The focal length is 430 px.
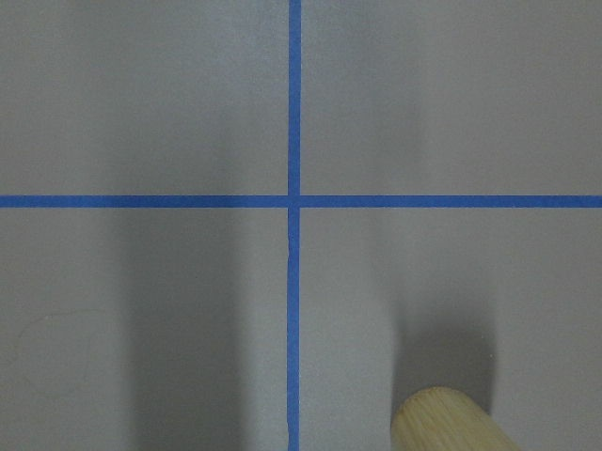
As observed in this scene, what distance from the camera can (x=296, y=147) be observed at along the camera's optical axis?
0.357m

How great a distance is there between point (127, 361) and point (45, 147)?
0.617 ft

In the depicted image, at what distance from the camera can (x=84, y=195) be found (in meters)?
0.356

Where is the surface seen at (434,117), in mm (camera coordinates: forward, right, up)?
(358, 108, 87)

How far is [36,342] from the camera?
35.6cm

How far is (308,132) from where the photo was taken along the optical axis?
35.7 centimetres

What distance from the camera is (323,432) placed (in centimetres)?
35.8

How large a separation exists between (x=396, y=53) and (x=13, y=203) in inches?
13.28

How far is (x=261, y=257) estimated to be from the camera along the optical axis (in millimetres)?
357

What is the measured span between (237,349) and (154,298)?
8.0cm

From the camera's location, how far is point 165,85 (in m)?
0.356

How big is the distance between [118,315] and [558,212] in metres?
0.372

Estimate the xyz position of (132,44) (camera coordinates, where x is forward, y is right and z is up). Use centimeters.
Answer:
(35.6, -13.9, 14.7)

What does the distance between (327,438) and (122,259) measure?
22.4 cm

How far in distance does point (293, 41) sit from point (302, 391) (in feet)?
0.943

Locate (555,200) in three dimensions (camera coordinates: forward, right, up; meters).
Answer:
(0.359, 0.209, 0.019)

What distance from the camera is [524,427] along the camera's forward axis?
14.15 inches

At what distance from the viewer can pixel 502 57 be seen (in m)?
0.358
